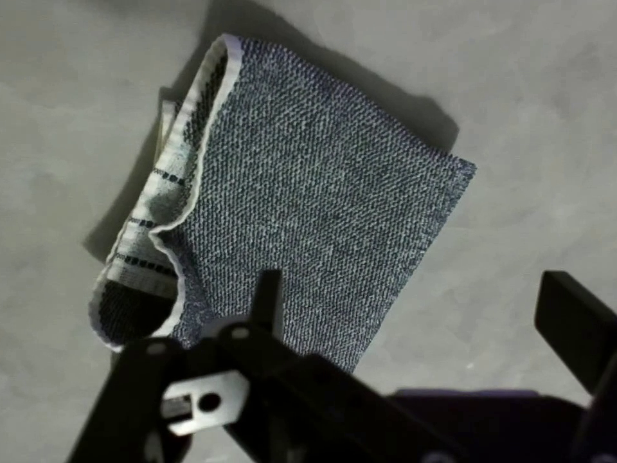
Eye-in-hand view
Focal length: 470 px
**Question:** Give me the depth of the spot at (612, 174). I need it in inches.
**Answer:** 15.5 inches

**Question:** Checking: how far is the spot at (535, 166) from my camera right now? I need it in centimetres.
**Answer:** 37.4 centimetres

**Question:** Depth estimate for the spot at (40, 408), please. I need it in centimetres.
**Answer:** 40.4 centimetres

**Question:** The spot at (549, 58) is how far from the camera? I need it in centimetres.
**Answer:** 32.9 centimetres

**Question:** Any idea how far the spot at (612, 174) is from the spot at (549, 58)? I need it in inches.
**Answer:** 5.2 inches

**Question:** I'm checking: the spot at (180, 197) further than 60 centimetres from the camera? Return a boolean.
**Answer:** false

